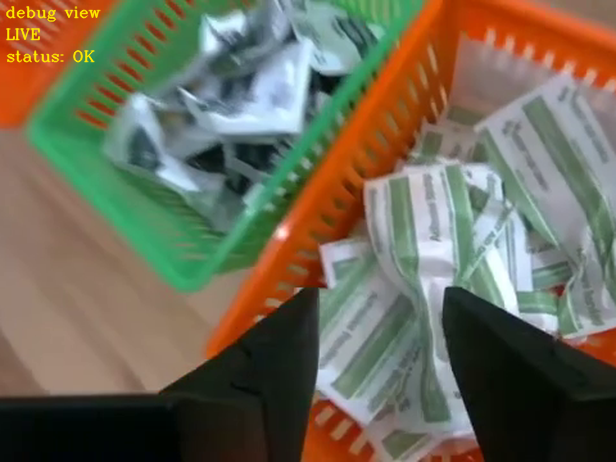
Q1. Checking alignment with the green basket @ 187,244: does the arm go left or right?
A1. left

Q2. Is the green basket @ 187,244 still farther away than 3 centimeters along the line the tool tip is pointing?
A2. Yes.

